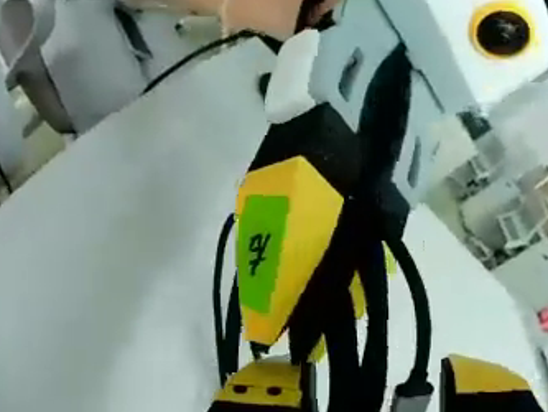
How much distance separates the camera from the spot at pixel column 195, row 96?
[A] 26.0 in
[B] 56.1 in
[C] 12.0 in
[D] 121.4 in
C
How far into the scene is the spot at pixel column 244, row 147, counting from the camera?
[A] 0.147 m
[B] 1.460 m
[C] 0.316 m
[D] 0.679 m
C
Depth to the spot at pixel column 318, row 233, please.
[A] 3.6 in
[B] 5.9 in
A
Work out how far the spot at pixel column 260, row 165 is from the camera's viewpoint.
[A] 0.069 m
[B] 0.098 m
B
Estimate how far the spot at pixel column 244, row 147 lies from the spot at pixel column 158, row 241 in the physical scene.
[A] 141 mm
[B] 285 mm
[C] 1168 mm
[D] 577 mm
A
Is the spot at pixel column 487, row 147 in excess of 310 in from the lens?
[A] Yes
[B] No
B
